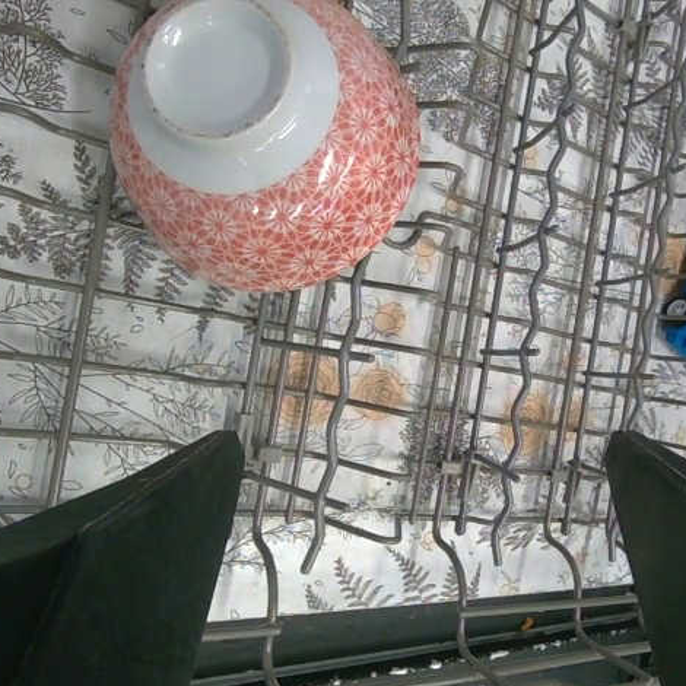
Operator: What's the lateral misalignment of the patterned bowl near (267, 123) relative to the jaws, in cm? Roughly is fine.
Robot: Left: 5 cm.
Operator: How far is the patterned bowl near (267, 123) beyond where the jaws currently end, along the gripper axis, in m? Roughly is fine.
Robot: 0.10 m.
